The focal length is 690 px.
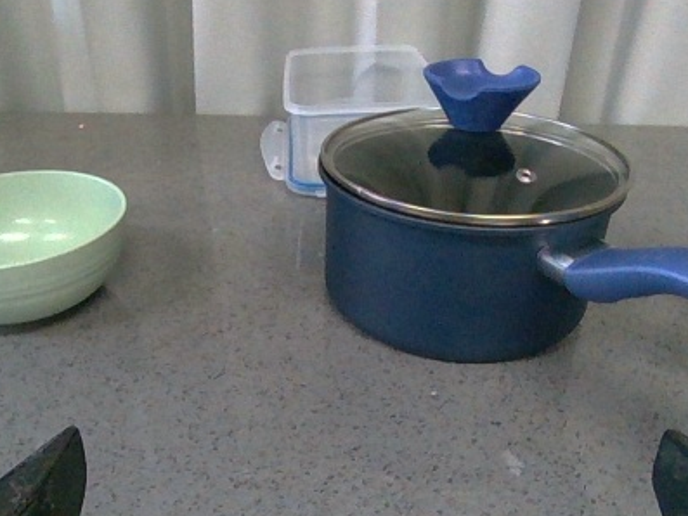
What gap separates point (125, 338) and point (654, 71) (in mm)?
625

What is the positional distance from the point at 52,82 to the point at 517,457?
66.8 cm

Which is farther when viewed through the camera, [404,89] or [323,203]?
[404,89]

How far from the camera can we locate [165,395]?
345mm

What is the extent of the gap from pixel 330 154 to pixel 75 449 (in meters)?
0.316

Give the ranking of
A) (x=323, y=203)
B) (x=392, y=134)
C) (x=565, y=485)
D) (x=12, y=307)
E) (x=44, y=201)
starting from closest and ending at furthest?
1. (x=565, y=485)
2. (x=12, y=307)
3. (x=392, y=134)
4. (x=44, y=201)
5. (x=323, y=203)

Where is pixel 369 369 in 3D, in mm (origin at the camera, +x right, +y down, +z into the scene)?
(14, 60, 371)

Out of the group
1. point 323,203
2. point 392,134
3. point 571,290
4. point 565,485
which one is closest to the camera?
point 565,485

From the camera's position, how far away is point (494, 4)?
71.8 cm

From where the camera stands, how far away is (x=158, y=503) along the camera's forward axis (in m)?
0.284

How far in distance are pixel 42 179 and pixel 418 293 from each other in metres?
0.269

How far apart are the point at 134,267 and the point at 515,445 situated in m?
0.272

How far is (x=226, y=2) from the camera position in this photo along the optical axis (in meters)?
0.709

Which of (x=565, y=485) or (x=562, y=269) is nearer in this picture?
(x=565, y=485)

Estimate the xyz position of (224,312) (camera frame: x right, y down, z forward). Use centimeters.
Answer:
(-7.3, 3.3, 41.4)

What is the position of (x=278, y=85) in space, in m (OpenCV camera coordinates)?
(-0.073, -0.188, 0.762)

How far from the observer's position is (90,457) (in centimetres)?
30.4

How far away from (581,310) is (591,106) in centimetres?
46.1

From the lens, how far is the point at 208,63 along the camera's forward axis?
0.740 m

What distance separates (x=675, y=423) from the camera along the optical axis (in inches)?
13.54

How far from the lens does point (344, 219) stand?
379 millimetres

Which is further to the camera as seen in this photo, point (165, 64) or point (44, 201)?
point (165, 64)

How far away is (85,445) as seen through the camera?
1.019 feet
